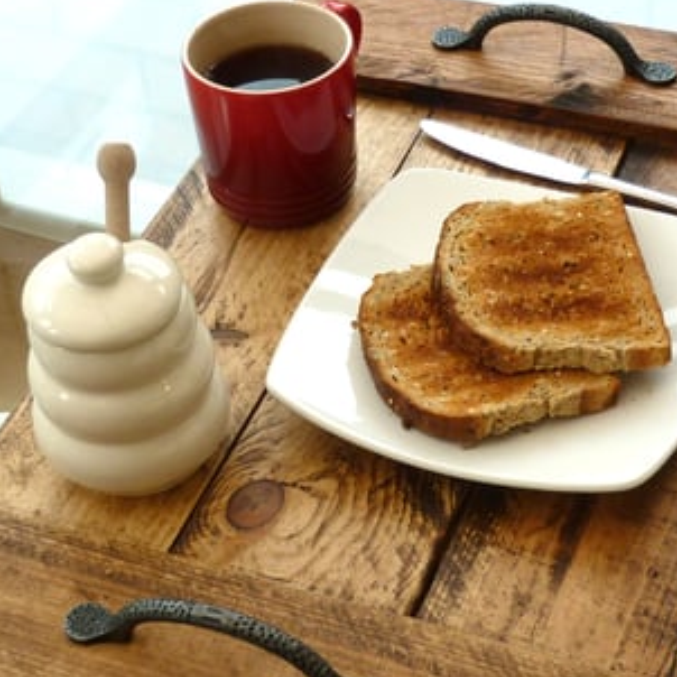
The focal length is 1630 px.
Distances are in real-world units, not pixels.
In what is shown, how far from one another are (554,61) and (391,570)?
48cm

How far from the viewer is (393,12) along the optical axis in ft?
4.11

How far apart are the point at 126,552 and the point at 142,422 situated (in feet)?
0.23

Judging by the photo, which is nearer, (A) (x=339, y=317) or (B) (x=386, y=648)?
(B) (x=386, y=648)

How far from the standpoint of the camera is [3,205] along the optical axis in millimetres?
1236

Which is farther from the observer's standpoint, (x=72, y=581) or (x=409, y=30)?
(x=409, y=30)

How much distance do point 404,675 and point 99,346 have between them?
0.75 feet

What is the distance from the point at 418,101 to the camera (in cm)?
118

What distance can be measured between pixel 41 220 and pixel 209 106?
237 millimetres

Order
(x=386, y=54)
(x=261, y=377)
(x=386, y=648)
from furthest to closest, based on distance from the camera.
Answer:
1. (x=386, y=54)
2. (x=261, y=377)
3. (x=386, y=648)

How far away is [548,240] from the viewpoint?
1.01 metres

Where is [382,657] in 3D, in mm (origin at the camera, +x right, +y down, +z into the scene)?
(22, 159, 805)

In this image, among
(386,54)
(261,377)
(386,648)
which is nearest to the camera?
(386,648)

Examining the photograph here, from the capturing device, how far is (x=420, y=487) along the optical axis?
90 cm

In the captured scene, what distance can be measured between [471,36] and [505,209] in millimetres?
216

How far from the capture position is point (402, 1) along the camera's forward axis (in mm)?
1268

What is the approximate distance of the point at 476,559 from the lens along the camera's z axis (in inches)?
33.6

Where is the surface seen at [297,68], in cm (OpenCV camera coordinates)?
(-3, -18, 107)

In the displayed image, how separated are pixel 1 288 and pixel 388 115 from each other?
0.30 m

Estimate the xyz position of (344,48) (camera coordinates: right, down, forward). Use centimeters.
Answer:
(0, -18, 105)

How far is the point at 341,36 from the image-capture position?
1055 mm

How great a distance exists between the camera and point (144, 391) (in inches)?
34.0
